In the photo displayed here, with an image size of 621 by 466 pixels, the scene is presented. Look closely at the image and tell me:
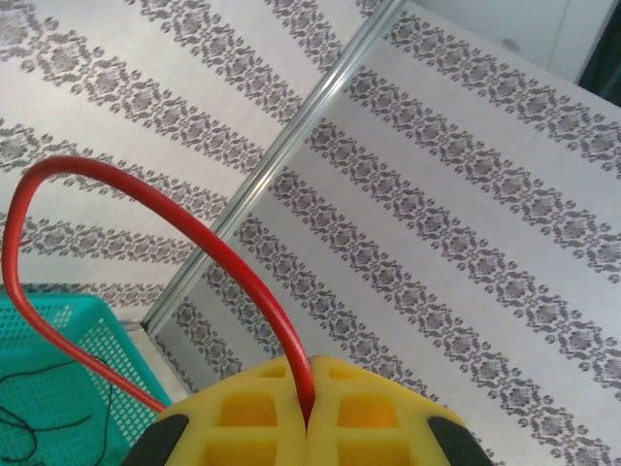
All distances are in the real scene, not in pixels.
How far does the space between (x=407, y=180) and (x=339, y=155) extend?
154 millimetres

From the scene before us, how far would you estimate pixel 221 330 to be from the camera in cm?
88.9

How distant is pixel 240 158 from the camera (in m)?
0.804

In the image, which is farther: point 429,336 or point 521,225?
point 429,336

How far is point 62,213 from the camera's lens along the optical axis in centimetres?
59.4

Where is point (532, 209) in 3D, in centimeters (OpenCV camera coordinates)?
(39.0, -4.6, 64.7)

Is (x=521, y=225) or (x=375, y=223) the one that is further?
(x=375, y=223)

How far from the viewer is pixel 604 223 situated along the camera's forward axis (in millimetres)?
603

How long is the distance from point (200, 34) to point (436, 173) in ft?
1.541

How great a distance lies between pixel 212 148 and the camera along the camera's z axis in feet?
2.390

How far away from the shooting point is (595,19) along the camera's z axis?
2021 mm

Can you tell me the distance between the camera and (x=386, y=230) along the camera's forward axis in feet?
2.464

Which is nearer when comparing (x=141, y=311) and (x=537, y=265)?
(x=537, y=265)

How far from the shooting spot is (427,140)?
73.3cm

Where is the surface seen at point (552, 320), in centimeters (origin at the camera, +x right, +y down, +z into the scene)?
(41.0, 13.9, 62.3)

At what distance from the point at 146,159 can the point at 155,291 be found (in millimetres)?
384

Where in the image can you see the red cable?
(184, 228)

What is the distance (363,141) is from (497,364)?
0.486 meters
